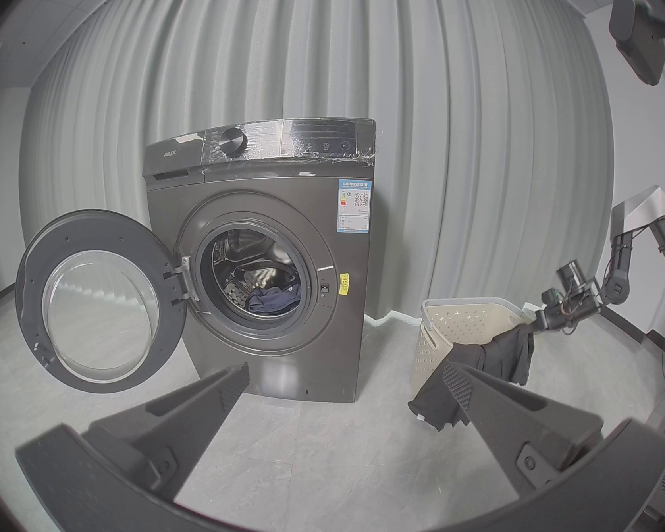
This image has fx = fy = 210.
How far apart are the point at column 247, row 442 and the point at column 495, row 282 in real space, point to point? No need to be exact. about 58 inches
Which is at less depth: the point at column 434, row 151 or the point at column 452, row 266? the point at column 434, row 151
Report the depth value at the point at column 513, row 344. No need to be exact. about 16 inches
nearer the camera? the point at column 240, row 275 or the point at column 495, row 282 the point at column 240, row 275
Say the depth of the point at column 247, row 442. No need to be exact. about 20 inches
